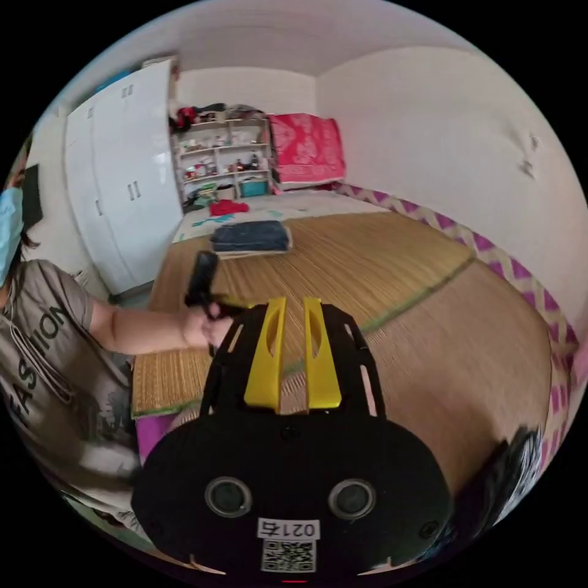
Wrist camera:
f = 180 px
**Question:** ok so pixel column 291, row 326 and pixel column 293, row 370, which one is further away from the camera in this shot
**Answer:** Pixel column 291, row 326

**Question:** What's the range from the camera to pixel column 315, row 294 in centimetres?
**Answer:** ~78.4 cm

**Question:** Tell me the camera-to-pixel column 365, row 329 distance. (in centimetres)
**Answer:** ~64.4 cm

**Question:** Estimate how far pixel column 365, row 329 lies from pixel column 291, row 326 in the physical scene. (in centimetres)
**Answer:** ~28.7 cm

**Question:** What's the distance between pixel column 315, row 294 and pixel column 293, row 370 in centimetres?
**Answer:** ~37.3 cm

